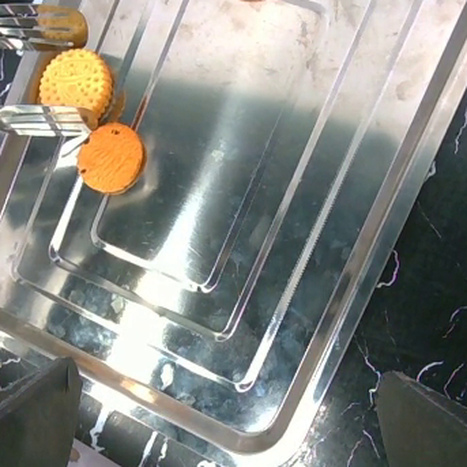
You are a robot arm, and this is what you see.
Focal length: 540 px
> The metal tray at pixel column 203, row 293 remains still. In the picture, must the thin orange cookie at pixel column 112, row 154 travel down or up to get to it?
Down.
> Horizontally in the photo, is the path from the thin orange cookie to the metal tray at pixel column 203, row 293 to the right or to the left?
Right.
